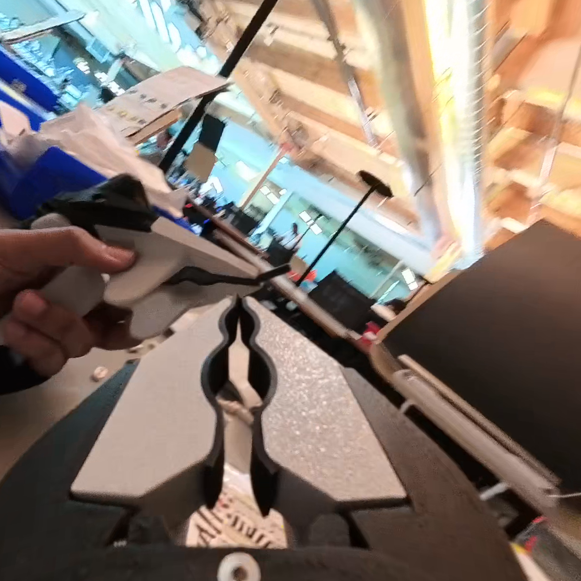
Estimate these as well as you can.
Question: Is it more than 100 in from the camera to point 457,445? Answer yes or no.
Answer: no

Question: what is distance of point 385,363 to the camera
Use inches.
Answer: 21.1 in

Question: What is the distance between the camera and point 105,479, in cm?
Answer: 5.8 cm

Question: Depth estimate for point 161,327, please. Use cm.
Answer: 19.1 cm

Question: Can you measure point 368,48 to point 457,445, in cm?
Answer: 304.6 cm

